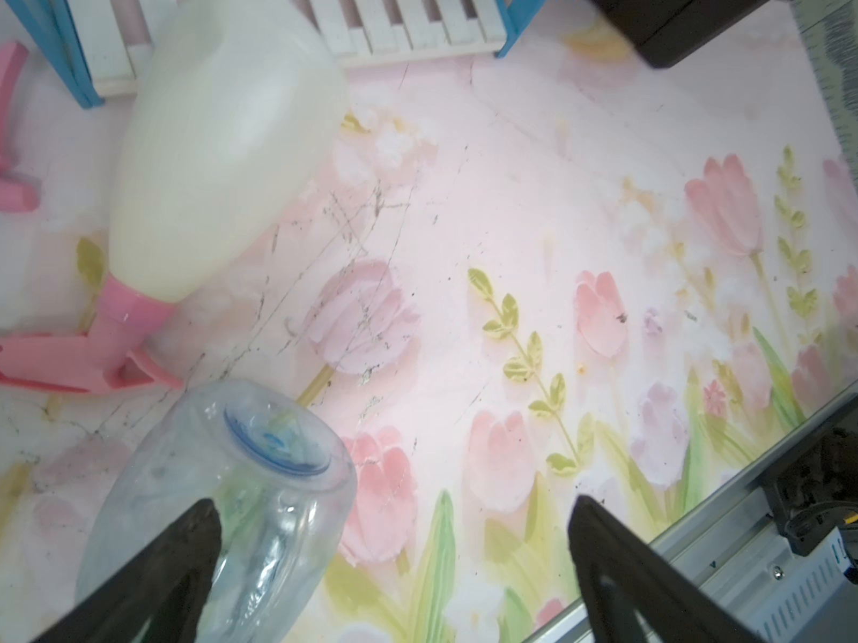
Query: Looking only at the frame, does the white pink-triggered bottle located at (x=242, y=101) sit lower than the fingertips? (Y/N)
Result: N
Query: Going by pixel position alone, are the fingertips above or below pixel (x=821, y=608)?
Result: above
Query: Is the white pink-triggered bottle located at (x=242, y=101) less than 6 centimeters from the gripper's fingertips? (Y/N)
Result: N
